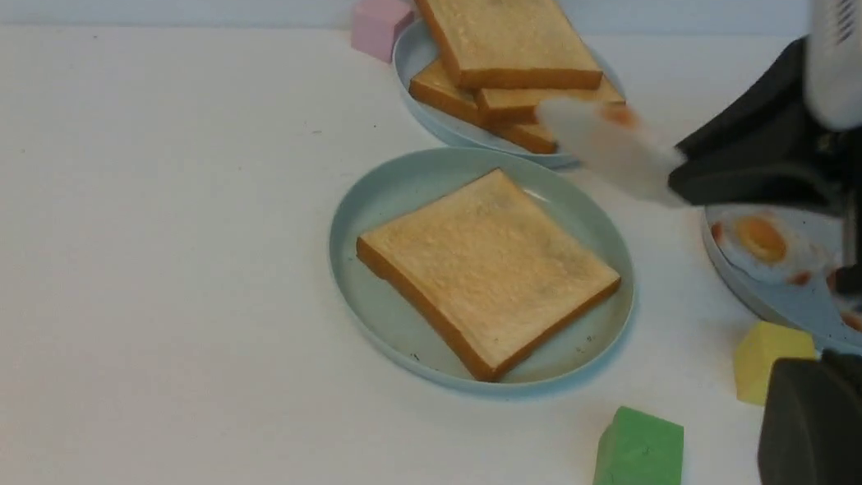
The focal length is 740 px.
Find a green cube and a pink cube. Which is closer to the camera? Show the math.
Green cube: at (638, 460), depth ≈ 35.0 cm
Pink cube: at (377, 24), depth ≈ 55.7 cm
Depths: 35.0 < 55.7
Answer: green cube
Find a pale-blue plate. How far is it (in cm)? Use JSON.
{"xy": [420, 57], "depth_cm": 57.4}
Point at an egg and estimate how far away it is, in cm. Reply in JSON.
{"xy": [612, 148], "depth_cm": 33.5}
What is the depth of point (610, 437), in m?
0.365
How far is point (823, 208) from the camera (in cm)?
29.5
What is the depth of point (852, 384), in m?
0.104
